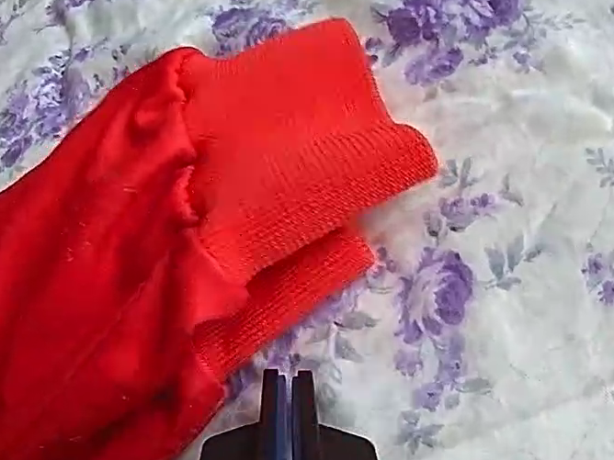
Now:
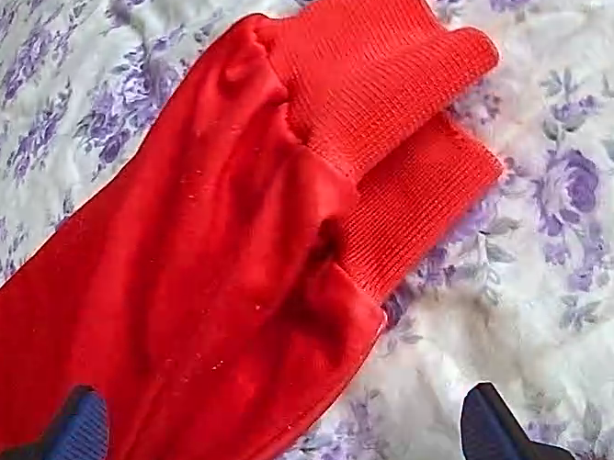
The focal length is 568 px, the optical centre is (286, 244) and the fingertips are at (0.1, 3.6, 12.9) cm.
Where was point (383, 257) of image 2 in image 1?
[235, 338]
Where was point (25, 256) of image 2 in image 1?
out of view
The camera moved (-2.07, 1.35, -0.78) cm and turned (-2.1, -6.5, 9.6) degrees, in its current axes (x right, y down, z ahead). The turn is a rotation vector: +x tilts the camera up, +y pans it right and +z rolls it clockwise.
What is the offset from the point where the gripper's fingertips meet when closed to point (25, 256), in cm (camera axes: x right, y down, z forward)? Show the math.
Same point in image 1: out of view, so can't triangulate
Estimated depth ~ 27.4 cm
Right of the camera ~ -13.6 cm
Down from the camera ~ 0.6 cm
Offset = (right, down, depth) - fingertips = (-13.6, 0.6, 27.4) - (0.1, 3.6, 12.9) = (-13.7, -3.0, 14.5) cm
Between the fingers? no
